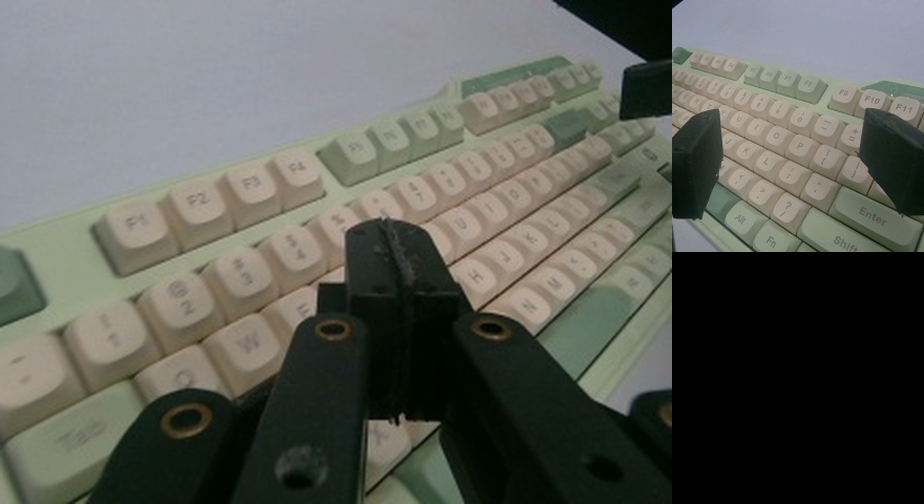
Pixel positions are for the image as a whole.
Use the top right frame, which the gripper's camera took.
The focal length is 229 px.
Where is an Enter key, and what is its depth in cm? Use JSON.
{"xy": [871, 214], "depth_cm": 11.3}
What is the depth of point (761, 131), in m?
0.16
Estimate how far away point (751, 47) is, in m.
0.30
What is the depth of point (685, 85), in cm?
23.1
